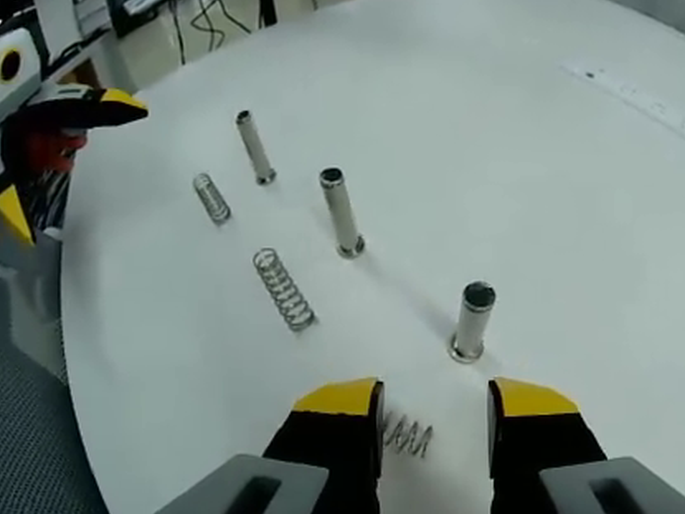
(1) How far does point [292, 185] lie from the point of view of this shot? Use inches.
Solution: 9.9 inches from the camera.
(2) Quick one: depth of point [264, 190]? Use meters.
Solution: Maybe 0.256 meters.
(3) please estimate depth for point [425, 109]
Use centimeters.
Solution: 28.3 centimeters.
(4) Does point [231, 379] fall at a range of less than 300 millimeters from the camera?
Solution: Yes
